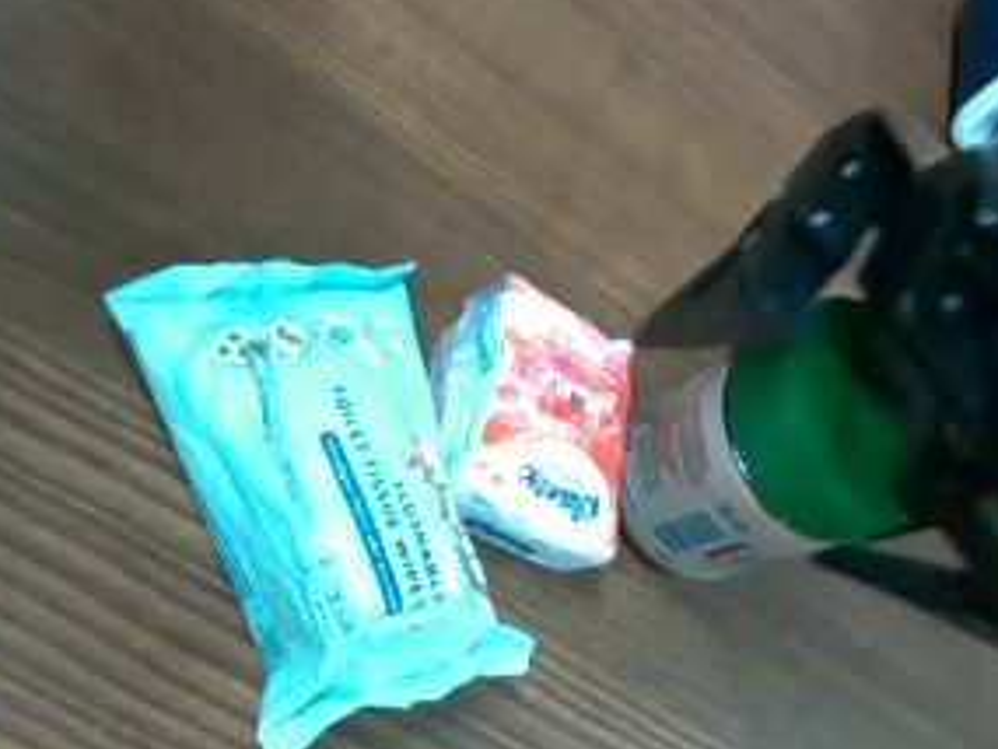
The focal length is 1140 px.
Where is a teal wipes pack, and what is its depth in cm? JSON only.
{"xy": [320, 505], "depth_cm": 27.2}
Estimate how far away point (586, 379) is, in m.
0.33
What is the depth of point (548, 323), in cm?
32.8
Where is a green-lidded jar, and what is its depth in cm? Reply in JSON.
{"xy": [768, 453], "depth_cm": 30.2}
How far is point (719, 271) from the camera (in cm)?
32.0
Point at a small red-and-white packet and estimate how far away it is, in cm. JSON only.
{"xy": [541, 453], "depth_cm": 31.3}
